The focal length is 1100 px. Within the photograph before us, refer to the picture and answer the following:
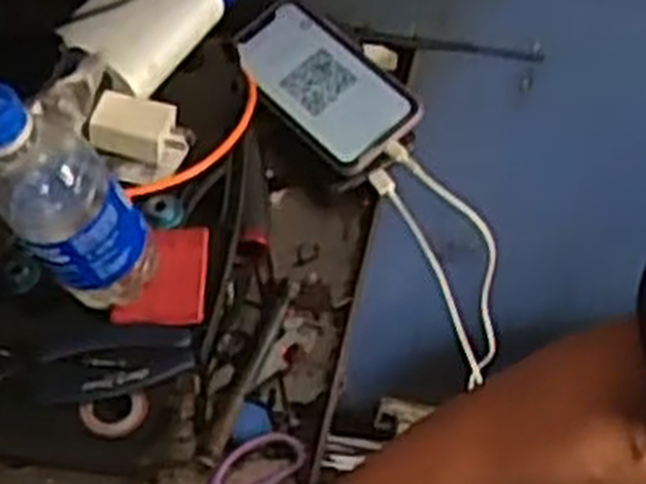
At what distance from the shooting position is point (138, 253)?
2.100ft

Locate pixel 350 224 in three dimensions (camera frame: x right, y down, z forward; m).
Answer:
(0.018, -0.011, 0.793)

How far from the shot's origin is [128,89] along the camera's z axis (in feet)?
2.463

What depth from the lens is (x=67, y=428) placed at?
0.623 meters

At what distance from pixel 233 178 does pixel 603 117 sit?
1.040 ft

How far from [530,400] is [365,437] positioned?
0.841 m

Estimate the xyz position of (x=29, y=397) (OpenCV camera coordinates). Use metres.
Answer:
(-0.174, 0.092, 0.630)

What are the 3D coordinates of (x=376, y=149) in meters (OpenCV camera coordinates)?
(0.035, -0.063, 0.787)

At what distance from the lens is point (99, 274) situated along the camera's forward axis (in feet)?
2.065

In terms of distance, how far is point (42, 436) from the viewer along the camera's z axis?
62.5 centimetres

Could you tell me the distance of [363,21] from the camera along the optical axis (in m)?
0.881

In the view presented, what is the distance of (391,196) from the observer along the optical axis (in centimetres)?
78.9

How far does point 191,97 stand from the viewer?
79.5cm

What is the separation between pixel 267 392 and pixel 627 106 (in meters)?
0.386

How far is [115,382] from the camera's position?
0.635 m

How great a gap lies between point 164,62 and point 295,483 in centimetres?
30.8

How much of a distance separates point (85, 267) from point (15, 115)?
0.105m
